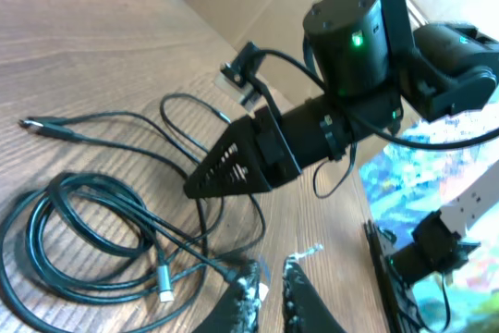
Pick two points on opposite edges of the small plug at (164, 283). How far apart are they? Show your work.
Physical size ≈ 2.7 cm
Endpoints: (161, 266), (167, 300)
Apparent size = sqrt((167 - 161)^2 + (300 - 266)^2) = 35 px
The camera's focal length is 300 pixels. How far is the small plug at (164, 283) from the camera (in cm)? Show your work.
Depth = focal length * physical size / apparent size = 300 * 2.7 / 35 = 23.1 cm
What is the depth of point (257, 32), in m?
0.91
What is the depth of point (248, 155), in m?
0.24
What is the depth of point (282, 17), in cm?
88.7
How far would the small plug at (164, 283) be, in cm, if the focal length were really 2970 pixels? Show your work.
Depth = focal length * physical size / apparent size = 2970 * 2.7 / 35 = 229.1 cm
